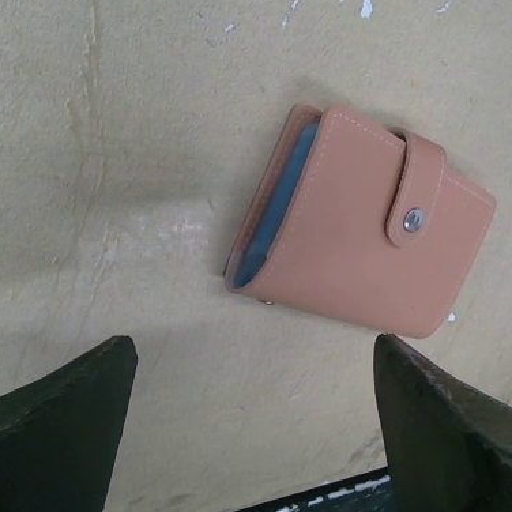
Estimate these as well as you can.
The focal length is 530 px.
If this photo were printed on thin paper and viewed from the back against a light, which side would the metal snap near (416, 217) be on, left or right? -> left
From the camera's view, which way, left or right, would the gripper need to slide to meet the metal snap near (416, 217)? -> right
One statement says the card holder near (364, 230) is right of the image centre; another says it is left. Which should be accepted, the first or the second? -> the first
